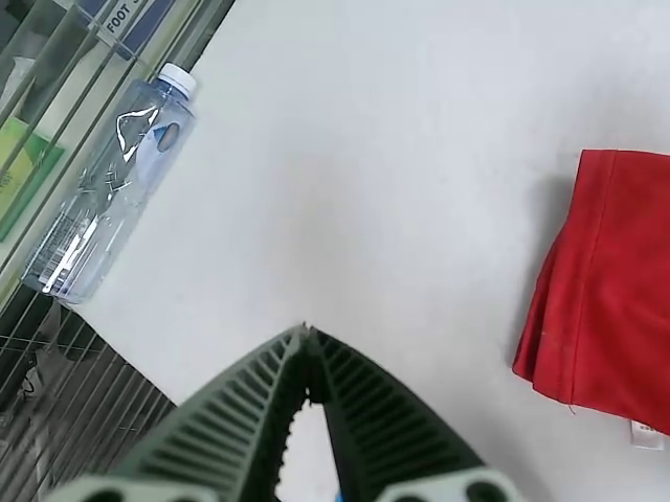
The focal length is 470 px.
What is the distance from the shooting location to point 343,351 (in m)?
0.12

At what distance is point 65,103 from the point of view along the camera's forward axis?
0.47 m

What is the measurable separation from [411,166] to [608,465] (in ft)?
0.72

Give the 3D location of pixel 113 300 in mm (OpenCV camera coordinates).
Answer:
(-201, 45, 429)

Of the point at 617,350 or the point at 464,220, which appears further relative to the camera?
the point at 464,220

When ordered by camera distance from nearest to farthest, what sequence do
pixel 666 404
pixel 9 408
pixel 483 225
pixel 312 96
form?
1. pixel 666 404
2. pixel 483 225
3. pixel 312 96
4. pixel 9 408

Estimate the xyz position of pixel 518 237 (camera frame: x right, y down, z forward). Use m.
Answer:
(0.115, -0.008, 0.299)

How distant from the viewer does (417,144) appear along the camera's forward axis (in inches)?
13.82

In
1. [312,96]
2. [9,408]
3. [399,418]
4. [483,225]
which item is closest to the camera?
[399,418]

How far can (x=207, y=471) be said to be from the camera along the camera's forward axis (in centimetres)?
8.2

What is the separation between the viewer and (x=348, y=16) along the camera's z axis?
0.42 metres

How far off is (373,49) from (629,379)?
1.000ft

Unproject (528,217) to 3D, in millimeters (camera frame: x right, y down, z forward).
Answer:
(122, -21, 301)

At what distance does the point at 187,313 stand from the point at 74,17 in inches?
11.93

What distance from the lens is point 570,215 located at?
10.54 inches

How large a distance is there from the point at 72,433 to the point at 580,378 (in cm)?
130.7

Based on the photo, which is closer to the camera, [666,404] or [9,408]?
[666,404]

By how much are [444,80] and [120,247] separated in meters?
0.32

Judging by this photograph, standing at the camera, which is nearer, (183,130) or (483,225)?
(483,225)

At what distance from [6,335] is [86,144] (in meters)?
0.21

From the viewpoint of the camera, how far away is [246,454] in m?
0.09

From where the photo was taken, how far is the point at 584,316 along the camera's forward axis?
25.1 cm

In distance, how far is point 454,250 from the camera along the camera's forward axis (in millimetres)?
314
